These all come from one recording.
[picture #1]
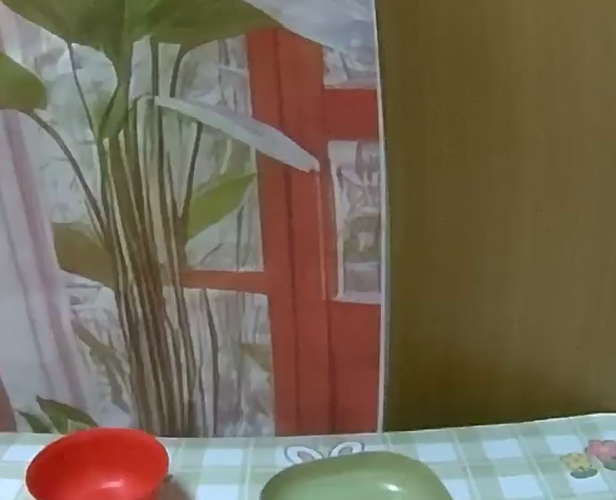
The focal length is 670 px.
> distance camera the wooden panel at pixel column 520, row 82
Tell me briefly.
59.3 cm from the camera.
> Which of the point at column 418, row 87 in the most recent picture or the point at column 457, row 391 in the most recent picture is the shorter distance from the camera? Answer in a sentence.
It looks like the point at column 418, row 87 in the most recent picture is nearer.
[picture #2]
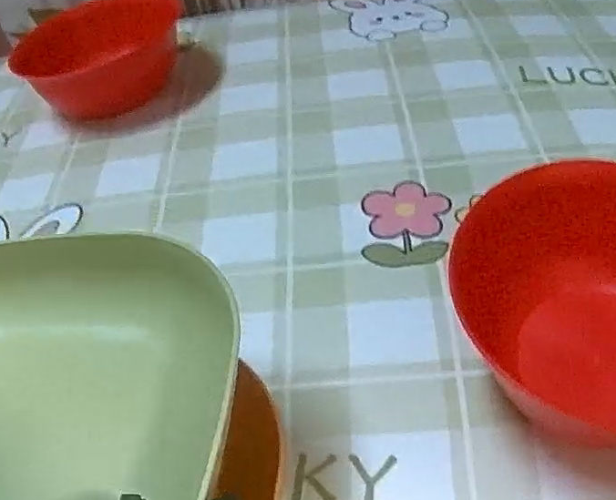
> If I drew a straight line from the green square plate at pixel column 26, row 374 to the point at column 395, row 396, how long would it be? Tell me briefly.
It comes to 13.8 cm.
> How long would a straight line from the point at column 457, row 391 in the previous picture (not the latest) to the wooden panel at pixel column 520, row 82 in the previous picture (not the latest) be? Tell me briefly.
Approximately 31.6 cm.
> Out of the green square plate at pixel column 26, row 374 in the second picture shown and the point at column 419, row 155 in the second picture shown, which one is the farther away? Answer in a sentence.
My answer is the point at column 419, row 155 in the second picture shown.
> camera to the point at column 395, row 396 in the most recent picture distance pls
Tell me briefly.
26.0 cm from the camera.
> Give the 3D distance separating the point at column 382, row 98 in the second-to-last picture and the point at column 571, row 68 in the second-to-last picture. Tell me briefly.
Estimated: 18.7 cm.
